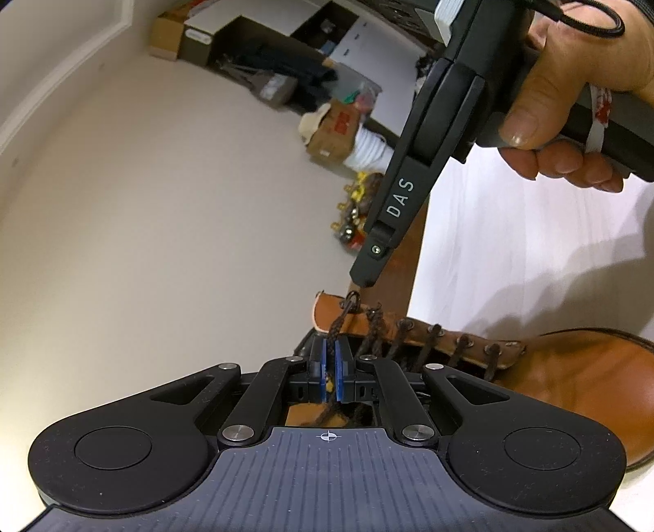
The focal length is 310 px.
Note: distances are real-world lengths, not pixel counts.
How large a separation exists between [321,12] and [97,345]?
133.83 inches

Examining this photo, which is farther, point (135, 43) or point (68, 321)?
point (135, 43)

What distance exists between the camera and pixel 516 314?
0.270 meters

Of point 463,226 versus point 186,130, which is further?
point 186,130

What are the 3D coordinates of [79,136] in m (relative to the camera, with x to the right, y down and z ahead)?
(-1.620, -0.850, 1.369)

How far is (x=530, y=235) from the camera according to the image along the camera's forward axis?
0.284 m

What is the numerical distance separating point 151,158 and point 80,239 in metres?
0.669

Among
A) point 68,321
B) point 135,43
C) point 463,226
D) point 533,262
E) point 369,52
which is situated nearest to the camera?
point 533,262

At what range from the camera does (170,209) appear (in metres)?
1.623

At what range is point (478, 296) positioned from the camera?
1.082ft

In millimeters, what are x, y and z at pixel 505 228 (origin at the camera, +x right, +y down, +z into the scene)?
(214, -46, 325)

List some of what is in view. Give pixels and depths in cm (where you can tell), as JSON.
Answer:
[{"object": "white table", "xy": [511, 246], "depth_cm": 30.7}, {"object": "tan leather boot", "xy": [572, 377]}]

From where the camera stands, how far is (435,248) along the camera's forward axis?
17.55 inches

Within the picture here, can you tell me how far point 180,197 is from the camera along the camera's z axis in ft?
5.467

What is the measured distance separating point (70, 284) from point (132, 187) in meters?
0.684

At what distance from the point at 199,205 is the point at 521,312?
1.787 metres

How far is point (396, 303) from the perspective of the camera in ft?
5.266

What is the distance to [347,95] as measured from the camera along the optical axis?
7.202ft
